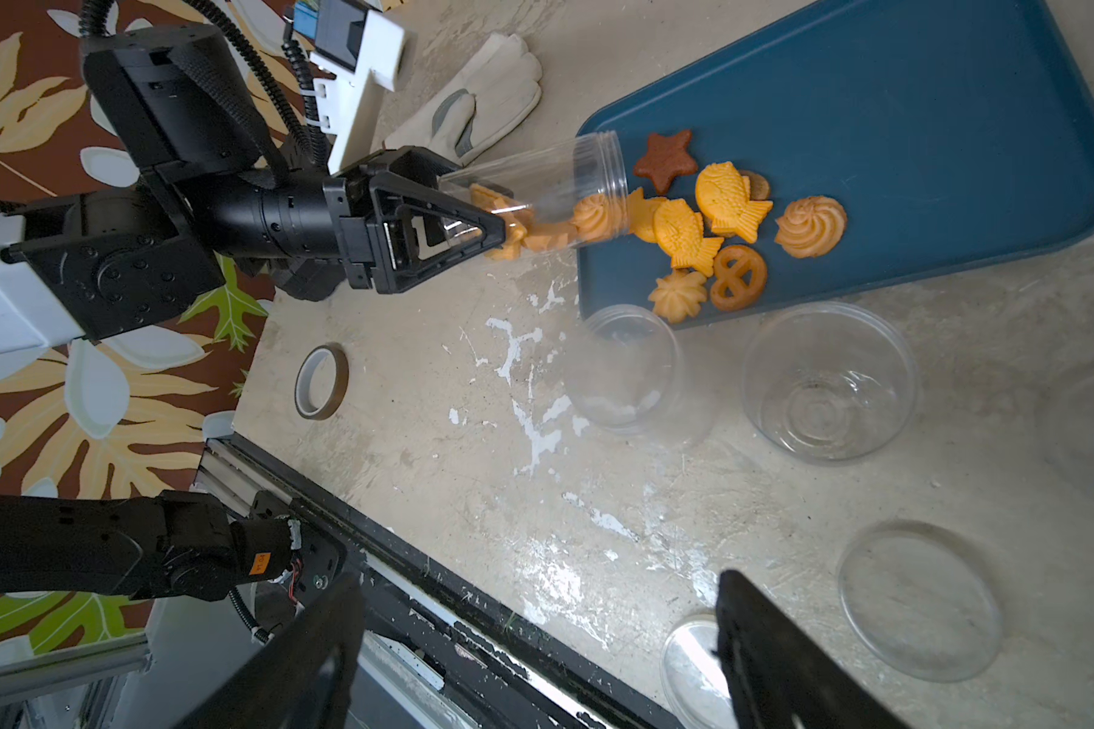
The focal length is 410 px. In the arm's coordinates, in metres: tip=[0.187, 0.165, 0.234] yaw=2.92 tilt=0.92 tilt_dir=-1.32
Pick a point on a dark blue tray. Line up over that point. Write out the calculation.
Dark blue tray: pixel (921, 110)
Spot straight below the gripper: (707, 540)
Gap right in the picture ≈ 0.163 m
Gap up in the picture ≈ 0.253 m
Picture right, in the arm's axes = (cos(yaw), sin(yaw)) = (cos(2.92), sin(2.92)) = (-0.976, 0.220)
Picture up, in the arm's axes = (-sin(yaw), cos(yaw)) = (-0.220, -0.976)
Move = gap right × picture right + gap up × picture up = 0.163 × (-0.976, 0.220) + 0.253 × (-0.220, -0.976) = (-0.215, -0.211) m
New position = tip + move = (0.187, 0.165) + (-0.215, -0.211) = (-0.028, -0.046) m
Distance to move = √((-0.215)² + (-0.211)²) = 0.301 m
Already lined up (within 0.02 m)? 0.301 ≥ 0.02, so no
